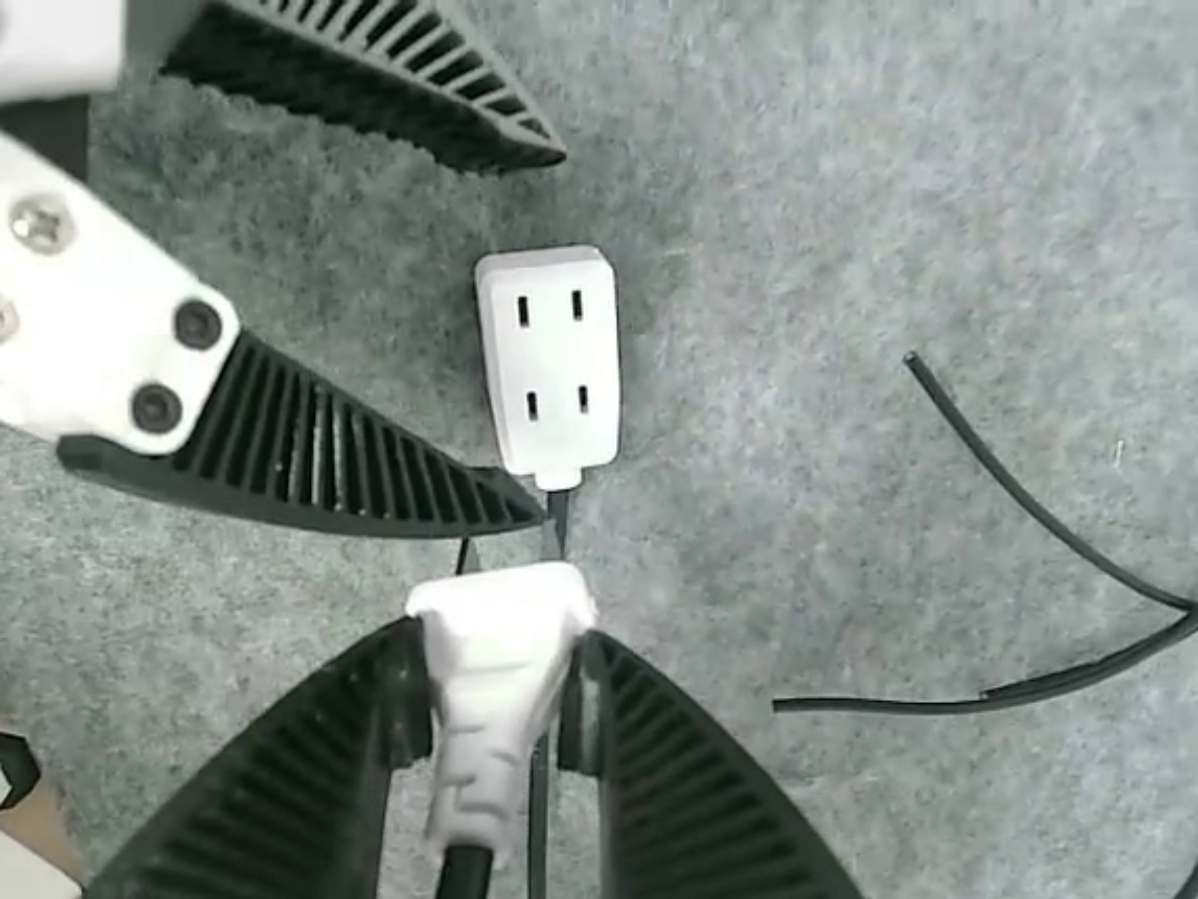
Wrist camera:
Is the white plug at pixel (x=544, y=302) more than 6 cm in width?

No.

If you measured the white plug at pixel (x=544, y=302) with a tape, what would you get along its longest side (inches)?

2.3 in.

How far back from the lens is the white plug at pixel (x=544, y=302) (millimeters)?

204 mm.

